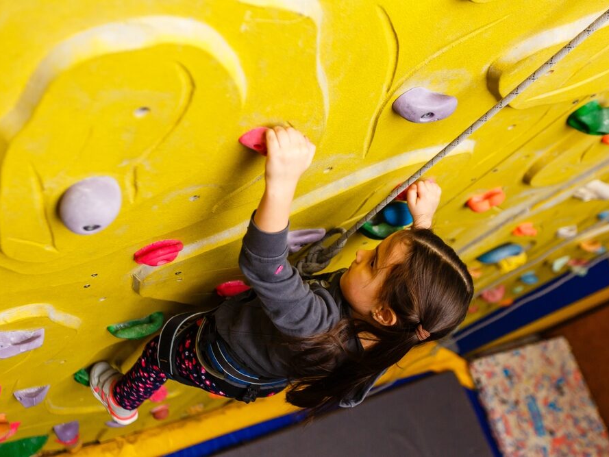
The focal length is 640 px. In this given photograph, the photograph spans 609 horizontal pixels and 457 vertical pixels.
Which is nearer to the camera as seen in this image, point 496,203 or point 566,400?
point 496,203

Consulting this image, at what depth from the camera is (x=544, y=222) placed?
61.1 inches

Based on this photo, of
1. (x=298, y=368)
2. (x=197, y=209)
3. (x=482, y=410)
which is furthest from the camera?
(x=482, y=410)

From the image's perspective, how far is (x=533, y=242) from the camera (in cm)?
168

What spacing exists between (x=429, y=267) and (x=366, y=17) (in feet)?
1.20

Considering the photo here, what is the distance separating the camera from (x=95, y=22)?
1.49 feet

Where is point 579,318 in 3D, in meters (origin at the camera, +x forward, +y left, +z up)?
(2.42, -1.03, -0.34)

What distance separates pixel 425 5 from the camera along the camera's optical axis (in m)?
0.61

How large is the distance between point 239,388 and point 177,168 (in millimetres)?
496

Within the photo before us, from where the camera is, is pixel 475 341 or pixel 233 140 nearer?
pixel 233 140

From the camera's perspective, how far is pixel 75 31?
45 cm

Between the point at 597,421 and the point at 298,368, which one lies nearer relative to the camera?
the point at 298,368

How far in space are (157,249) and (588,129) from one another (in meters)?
0.72

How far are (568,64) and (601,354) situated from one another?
5.85ft

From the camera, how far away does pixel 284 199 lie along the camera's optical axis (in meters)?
0.69

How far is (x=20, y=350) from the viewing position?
0.87 meters

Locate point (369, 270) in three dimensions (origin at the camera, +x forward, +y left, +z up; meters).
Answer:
(0.87, -0.09, -0.06)

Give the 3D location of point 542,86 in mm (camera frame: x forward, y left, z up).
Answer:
(877, -326, 194)

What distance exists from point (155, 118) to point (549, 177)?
91cm

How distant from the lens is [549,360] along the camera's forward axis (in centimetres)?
235

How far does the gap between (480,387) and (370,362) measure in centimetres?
140

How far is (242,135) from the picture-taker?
641 mm

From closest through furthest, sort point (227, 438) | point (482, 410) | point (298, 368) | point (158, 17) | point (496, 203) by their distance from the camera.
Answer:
point (158, 17)
point (298, 368)
point (496, 203)
point (227, 438)
point (482, 410)
